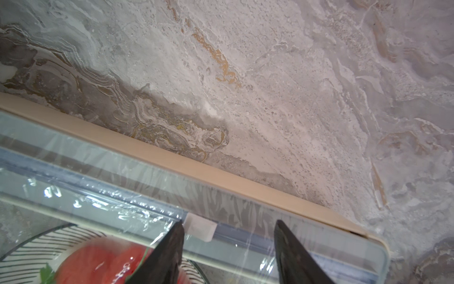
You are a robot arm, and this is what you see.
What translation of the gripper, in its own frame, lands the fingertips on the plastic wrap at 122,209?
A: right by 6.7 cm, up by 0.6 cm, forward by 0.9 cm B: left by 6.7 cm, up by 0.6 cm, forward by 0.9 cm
B
